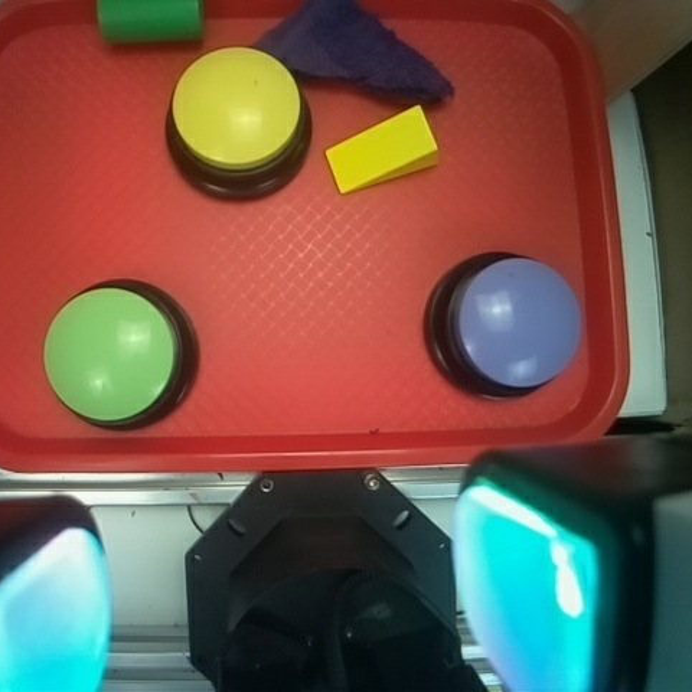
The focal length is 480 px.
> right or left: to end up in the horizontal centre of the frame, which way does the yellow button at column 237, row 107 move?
right
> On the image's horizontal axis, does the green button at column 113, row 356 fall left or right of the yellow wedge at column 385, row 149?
left
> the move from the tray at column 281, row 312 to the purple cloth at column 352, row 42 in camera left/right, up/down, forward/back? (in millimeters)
right by 43; up by 168; forward by 2
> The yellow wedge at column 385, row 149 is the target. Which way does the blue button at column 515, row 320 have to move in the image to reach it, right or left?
left
